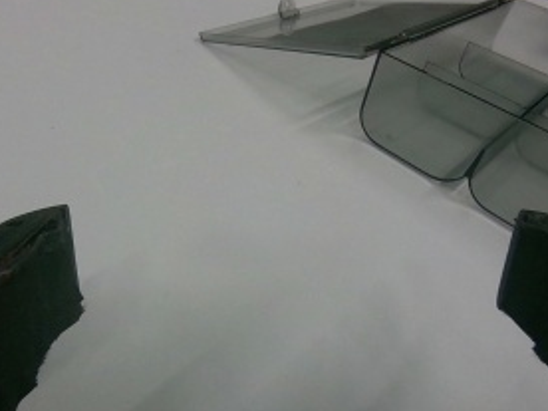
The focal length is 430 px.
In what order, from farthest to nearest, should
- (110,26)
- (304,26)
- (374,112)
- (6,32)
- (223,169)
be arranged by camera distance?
(304,26)
(110,26)
(6,32)
(374,112)
(223,169)

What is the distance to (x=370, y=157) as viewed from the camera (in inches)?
8.46

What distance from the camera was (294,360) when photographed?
13.2 cm

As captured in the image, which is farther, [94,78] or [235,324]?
[94,78]

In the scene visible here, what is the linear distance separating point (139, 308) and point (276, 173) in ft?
0.29

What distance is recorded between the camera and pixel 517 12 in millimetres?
309

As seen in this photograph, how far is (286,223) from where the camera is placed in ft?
0.57

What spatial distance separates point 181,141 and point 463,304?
0.14 metres

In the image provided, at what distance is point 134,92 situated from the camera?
22.3cm

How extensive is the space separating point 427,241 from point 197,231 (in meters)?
0.09

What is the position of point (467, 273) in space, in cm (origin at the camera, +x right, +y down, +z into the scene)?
(7.5, 2.6, 17.1)

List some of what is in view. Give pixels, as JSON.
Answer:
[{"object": "box", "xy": [523, 120]}]

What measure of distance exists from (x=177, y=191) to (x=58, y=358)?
3.09 inches

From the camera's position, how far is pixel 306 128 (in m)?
0.23

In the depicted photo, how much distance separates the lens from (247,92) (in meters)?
0.24

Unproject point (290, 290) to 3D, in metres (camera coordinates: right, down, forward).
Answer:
(0.006, 0.030, 0.150)

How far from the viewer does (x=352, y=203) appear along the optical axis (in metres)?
0.19

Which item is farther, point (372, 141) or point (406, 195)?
point (372, 141)
